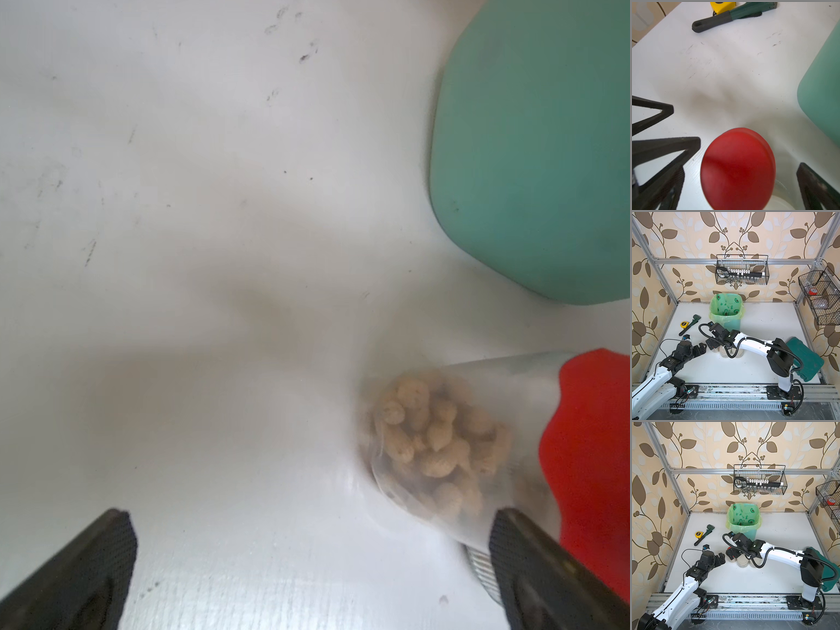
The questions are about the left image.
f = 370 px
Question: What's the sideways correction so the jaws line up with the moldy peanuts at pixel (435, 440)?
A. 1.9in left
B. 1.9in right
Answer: B.

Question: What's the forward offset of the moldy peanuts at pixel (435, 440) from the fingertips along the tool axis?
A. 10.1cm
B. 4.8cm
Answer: B.

